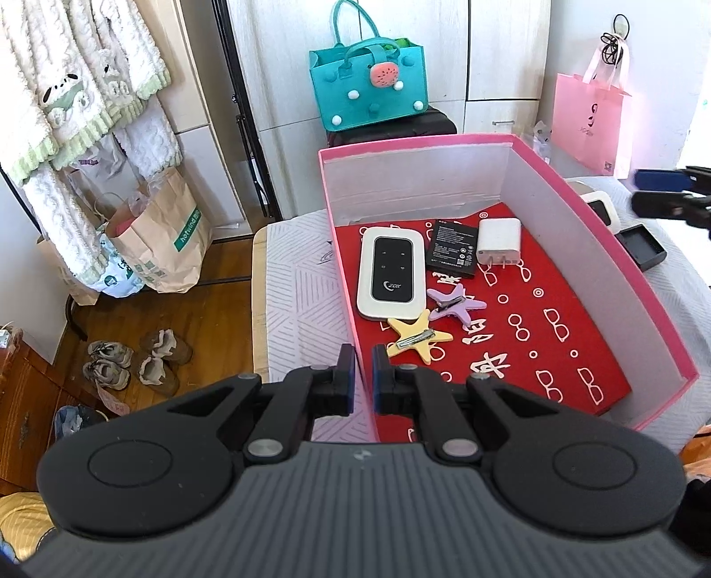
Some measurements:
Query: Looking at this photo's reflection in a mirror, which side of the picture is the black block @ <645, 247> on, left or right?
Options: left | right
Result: left
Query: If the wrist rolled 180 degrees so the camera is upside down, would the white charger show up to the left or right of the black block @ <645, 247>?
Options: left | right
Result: right
